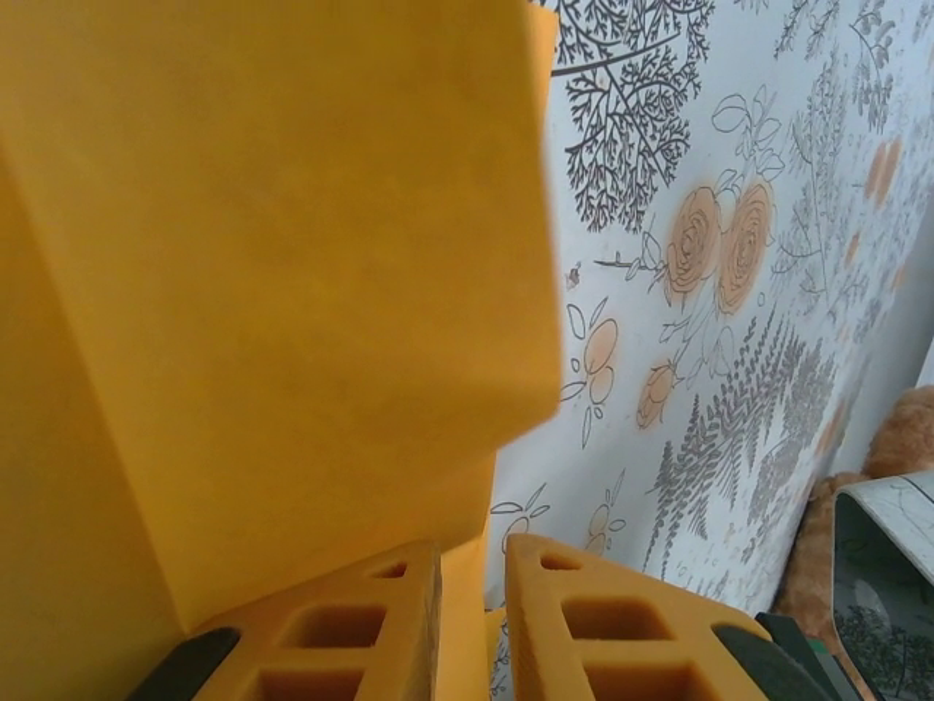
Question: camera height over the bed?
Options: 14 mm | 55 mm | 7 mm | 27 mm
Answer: 55 mm

